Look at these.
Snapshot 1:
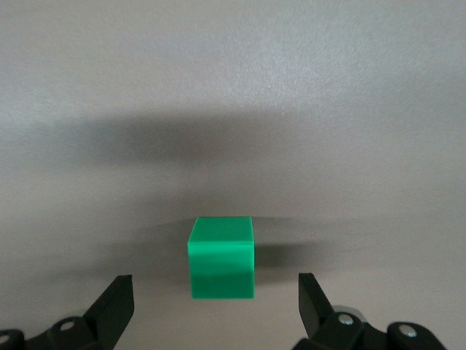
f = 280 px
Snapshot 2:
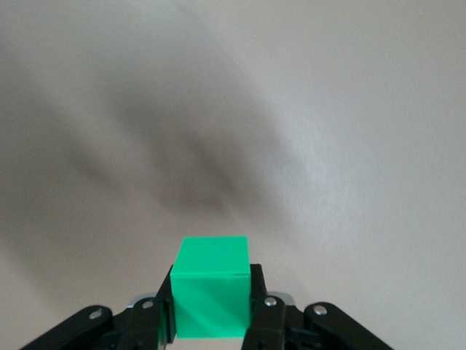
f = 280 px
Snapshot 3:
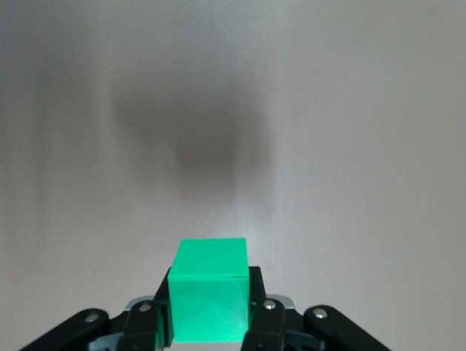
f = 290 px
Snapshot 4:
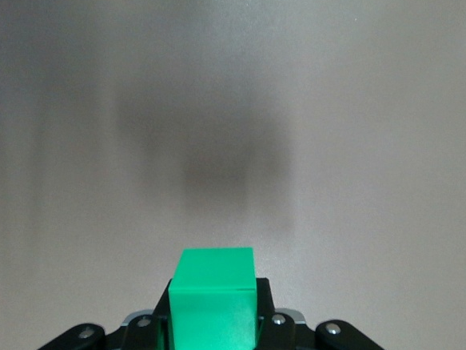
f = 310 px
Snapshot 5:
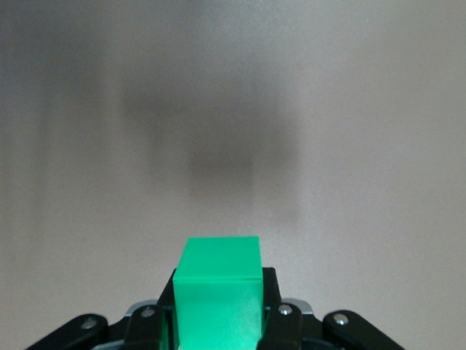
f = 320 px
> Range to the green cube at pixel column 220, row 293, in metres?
0.123 m
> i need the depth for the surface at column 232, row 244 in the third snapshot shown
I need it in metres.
0.152 m
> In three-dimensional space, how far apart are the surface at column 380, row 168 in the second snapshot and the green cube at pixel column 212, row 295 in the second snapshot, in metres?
0.176 m
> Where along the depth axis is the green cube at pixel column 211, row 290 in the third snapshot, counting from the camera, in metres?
0.122 m
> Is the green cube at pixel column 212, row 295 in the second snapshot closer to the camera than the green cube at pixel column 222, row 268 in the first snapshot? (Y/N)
Y
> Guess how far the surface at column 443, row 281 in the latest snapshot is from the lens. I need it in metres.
0.254 m
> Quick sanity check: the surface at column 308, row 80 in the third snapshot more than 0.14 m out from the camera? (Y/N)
Y
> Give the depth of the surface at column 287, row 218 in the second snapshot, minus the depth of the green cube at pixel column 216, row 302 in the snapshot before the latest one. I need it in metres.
0.120 m
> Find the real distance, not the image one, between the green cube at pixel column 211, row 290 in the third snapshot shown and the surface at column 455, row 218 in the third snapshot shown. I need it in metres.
0.274 m
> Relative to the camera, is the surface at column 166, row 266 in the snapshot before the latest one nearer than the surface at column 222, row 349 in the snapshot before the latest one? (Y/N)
N
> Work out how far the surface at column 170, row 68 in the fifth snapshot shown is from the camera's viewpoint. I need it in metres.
0.259 m
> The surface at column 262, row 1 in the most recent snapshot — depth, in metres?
0.256 m
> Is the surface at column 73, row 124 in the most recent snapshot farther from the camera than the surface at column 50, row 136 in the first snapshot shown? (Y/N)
Y
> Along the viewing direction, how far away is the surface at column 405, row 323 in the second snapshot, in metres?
0.246 m
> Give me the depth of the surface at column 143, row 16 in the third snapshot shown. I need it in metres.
0.258 m
